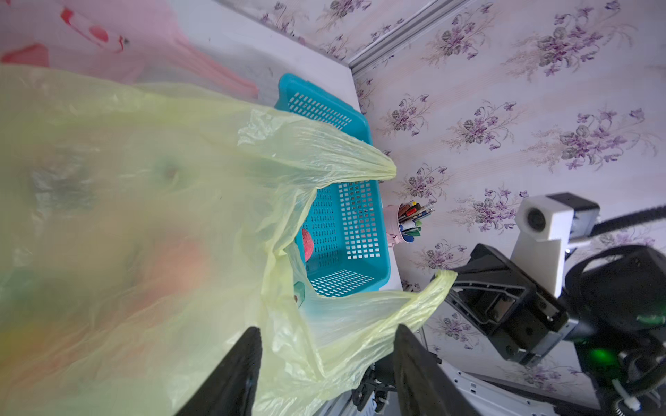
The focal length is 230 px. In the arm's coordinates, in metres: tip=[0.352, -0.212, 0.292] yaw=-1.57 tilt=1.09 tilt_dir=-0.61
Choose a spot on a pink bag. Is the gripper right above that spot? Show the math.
Pink bag: at (95, 38)
Where the gripper would land: (155, 310)
Offset right in the image ≈ -0.120 m
Offset up in the image ≈ 0.279 m
Image right, in the arm's axes = (cos(yaw), sin(yaw)) = (cos(-1.57), sin(-1.57)) = (0.001, -1.000)
Image up, in the arm's axes = (-sin(yaw), cos(yaw)) = (1.000, 0.001)
Move = offset right · image right + offset up · image up = -0.120 · (0.001, -1.000) + 0.279 · (1.000, 0.001) = (0.279, 0.120) m
Target = tip + move = (0.352, -0.212) + (0.279, 0.120) = (0.631, -0.092) m
Length of the move = √(0.279² + 0.120²) = 0.304 m
Lined up (within 0.02 m)? 0.304 ≥ 0.02, so no
